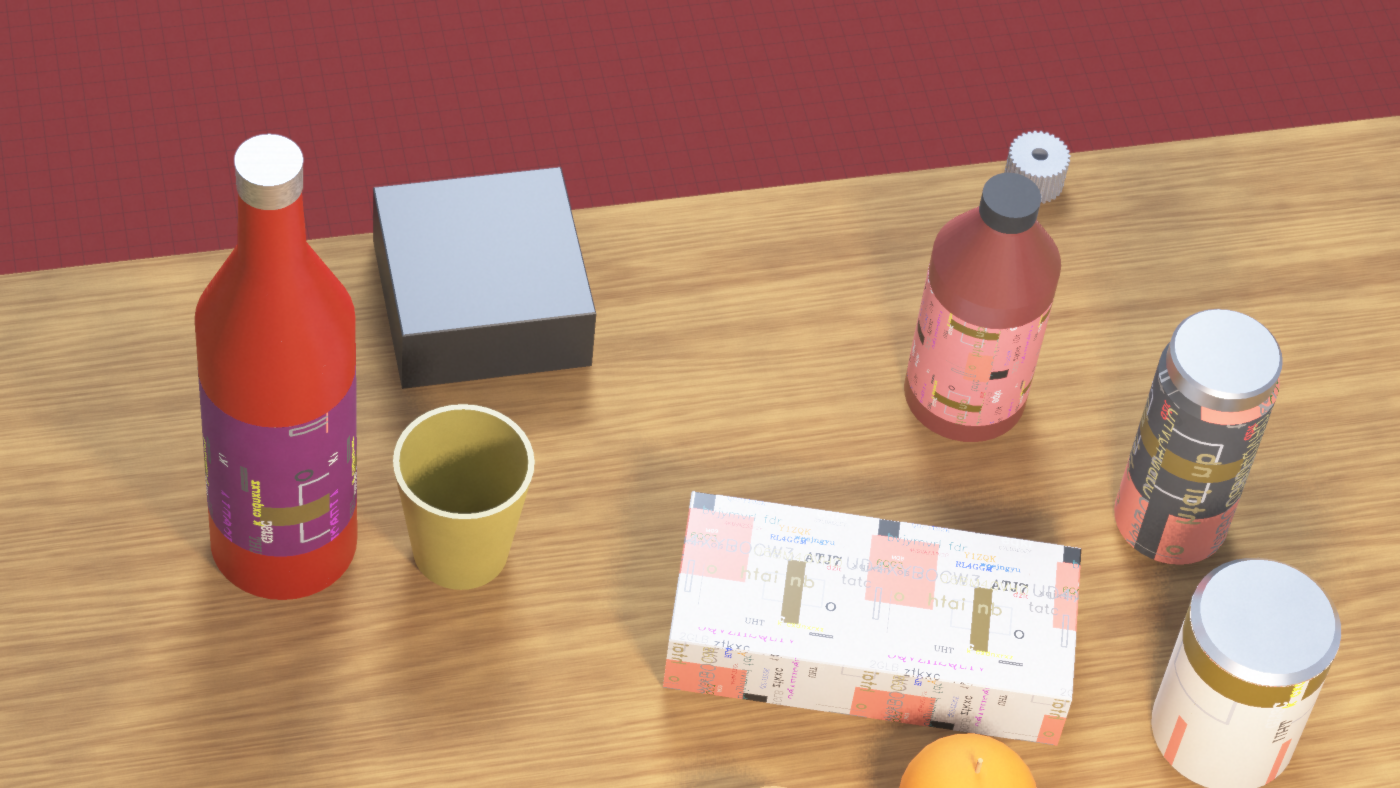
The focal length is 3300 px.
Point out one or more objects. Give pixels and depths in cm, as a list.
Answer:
- jar (1198, 436): 165.5 cm
- bottle (983, 315): 170.1 cm

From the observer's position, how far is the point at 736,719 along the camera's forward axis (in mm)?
1672

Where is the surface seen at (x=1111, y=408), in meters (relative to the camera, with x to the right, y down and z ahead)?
(0.226, 0.008, 1.810)

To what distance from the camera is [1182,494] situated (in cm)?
169.4

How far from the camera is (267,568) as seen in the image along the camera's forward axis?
1.671 meters

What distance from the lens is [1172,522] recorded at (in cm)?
171.5

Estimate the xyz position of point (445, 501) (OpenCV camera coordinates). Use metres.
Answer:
(-0.133, 0.056, 1.722)

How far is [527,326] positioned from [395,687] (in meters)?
0.214

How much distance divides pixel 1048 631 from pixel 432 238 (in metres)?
0.398

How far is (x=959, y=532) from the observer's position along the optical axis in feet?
5.566

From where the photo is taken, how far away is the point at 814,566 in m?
1.677

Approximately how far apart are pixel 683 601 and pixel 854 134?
143.5cm

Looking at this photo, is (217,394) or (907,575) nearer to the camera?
(217,394)

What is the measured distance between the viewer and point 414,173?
9.756 ft

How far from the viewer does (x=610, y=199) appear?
2973mm

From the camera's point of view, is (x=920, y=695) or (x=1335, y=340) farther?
(x=1335, y=340)

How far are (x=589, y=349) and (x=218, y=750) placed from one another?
0.307 meters

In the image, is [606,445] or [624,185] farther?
[624,185]
